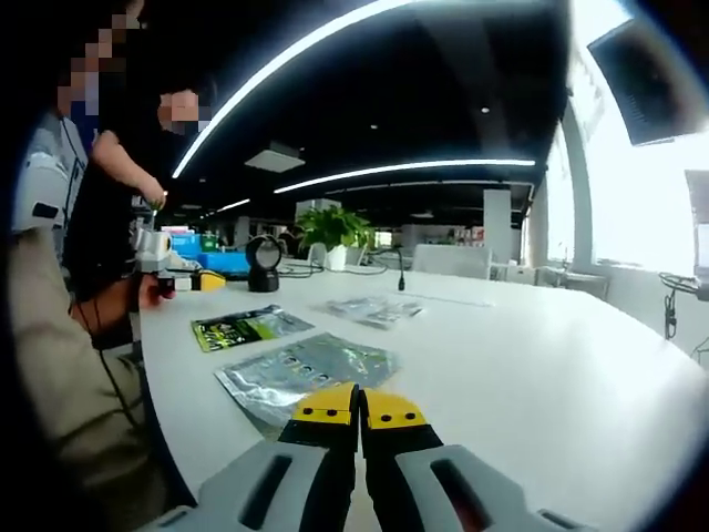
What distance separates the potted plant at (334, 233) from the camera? 103.8 cm
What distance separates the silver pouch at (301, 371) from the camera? 19.2 cm
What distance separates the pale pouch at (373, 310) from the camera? 39.9 cm
